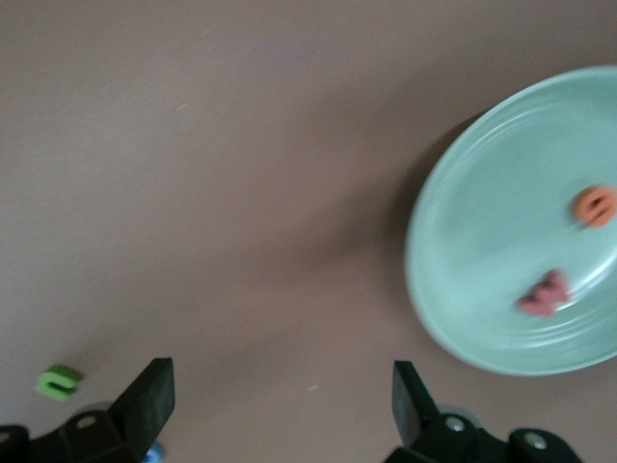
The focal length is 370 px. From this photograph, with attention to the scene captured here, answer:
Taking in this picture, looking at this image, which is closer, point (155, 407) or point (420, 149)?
point (155, 407)

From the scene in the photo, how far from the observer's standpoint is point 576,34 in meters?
0.213

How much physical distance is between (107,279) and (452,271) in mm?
238

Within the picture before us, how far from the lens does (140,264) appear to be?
10.06 inches

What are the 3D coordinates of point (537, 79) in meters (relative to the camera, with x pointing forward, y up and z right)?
(0.220, 0.091, 0.135)

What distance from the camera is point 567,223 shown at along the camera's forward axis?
0.245m

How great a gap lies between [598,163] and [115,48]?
11.79 inches

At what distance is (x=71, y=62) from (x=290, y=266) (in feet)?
0.589

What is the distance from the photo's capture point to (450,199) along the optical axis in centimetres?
23.5

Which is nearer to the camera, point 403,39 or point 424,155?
point 403,39

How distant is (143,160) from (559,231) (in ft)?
0.903

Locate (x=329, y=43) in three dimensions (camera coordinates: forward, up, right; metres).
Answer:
(0.213, 0.108, 0.011)

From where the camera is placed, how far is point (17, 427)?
104mm

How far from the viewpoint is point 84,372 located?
0.284m

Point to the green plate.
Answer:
(482,251)

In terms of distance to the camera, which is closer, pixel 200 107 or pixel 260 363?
pixel 200 107

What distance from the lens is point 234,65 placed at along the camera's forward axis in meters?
0.216

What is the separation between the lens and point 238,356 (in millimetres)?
281
